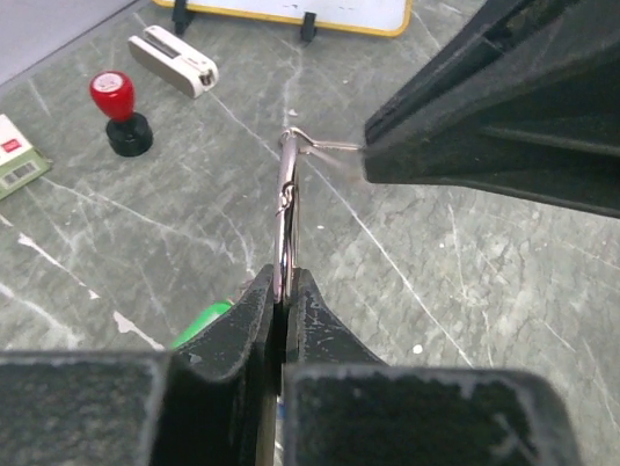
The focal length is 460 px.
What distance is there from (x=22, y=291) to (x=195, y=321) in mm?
145

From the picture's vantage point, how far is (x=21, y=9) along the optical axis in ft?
1.541

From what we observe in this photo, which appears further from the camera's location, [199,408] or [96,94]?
[96,94]

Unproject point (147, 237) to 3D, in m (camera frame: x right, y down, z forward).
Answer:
(-0.139, 0.003, 0.389)

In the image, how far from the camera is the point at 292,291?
0.117 metres

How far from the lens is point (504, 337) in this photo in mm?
361

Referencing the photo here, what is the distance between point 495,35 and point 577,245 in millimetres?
362

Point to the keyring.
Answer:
(286, 204)

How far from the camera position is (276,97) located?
48.2cm

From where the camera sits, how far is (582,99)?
3.81 inches

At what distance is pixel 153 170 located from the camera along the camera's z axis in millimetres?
424

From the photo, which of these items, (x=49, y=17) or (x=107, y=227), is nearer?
(x=107, y=227)

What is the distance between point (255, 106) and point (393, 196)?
17.5cm

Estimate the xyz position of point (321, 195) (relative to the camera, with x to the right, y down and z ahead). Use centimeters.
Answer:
(1.1, -3.5, 42.1)

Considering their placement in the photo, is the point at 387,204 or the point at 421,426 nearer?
the point at 421,426

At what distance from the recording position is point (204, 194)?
41.4 centimetres

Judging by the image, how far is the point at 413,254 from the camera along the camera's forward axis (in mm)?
394

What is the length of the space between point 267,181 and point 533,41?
0.342 meters
